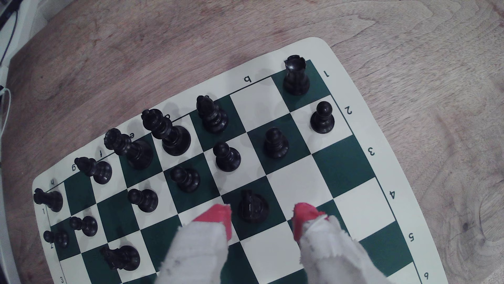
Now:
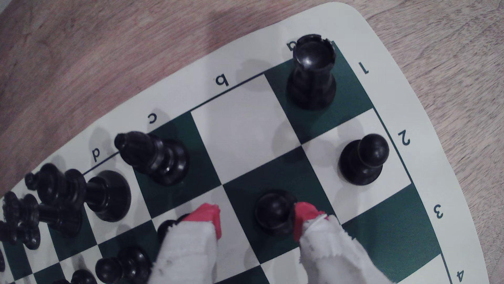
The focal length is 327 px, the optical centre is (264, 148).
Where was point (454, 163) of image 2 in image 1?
[382, 126]
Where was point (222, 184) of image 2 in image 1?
[246, 132]
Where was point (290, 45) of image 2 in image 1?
[285, 61]
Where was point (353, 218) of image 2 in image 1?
[318, 151]
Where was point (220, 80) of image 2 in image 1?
[247, 79]
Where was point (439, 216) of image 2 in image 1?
[371, 154]
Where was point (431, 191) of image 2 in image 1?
[366, 139]
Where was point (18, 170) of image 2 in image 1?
[94, 131]
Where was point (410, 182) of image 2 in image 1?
[352, 134]
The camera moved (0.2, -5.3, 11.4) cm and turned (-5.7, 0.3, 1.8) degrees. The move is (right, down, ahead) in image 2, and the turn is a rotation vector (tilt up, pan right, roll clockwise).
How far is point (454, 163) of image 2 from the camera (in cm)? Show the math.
Same point in image 1: (382, 126)
Lens distortion: too large to triangulate
Estimated depth ~ 12.9 cm
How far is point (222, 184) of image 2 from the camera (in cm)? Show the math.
Same point in image 1: (246, 132)
Lens distortion: small
Corrected for the turn = (246, 132) rotated by (5.7, -0.3, -1.8) degrees = (243, 100)
Parallax in y = 100 - 184 = -84 px
Pixels from centre = 100 - 148 = -48 px
Depth = (focal length * move down - pixels from centre * move ahead) / parallax = (327 * (-5.3) - (-48) * 11.4) / (-84) = (-1733.1 - (-547.2)) / (-84) = -1185.9 / (-84) = 14.1 cm
